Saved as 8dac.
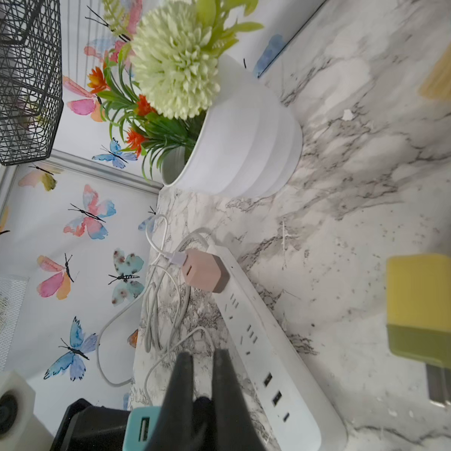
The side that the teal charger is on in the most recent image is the left.
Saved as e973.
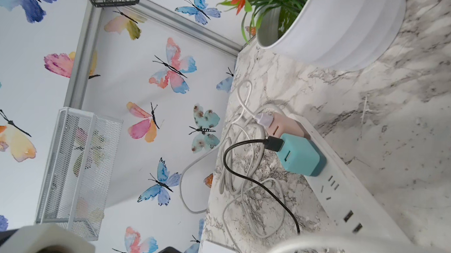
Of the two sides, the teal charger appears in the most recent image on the right.
